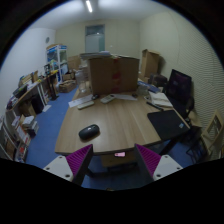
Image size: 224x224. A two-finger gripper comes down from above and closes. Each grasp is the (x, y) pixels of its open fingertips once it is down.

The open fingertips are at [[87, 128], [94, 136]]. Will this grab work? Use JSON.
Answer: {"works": true}

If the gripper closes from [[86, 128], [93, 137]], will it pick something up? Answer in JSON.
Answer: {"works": true}

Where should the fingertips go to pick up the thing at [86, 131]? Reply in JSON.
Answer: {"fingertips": [[78, 130], [86, 142]]}

